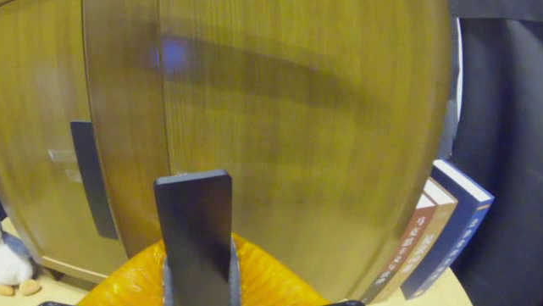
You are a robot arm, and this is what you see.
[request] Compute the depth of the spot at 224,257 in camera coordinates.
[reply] That's 4.6 inches.
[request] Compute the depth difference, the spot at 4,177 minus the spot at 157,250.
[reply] It's 4.2 inches farther away.
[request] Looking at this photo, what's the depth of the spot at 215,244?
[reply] Around 4.4 inches.
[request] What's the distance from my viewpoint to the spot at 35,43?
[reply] About 6.6 inches.
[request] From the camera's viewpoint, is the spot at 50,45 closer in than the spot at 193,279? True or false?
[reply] False.
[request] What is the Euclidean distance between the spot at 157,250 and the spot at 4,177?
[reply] Around 12.3 inches, point to point.
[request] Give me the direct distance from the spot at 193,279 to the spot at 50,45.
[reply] roughly 10.2 inches
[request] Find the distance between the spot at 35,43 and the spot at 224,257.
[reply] 10.9 inches
